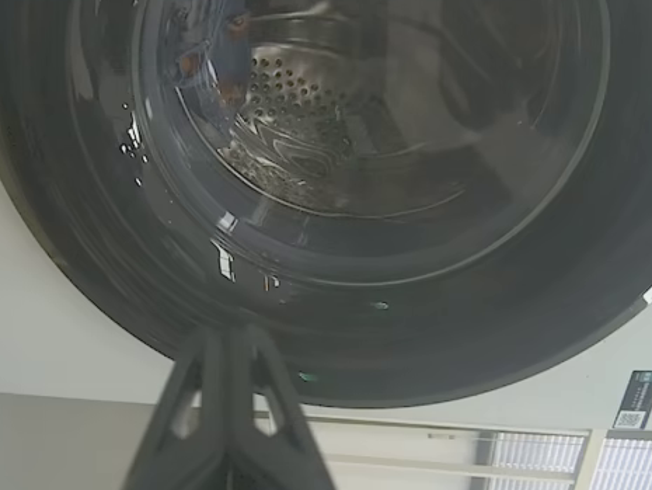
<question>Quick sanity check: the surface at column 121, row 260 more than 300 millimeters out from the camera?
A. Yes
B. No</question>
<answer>A</answer>
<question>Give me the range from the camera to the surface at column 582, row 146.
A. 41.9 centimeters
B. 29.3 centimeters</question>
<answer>A</answer>
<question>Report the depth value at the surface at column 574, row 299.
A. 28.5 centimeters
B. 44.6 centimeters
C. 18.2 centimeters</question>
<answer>B</answer>
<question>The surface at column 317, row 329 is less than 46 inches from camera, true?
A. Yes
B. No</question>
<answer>A</answer>
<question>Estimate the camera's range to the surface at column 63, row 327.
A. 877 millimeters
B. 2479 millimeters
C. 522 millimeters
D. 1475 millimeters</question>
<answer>C</answer>
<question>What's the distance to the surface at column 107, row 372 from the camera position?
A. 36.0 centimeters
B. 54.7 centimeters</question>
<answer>B</answer>
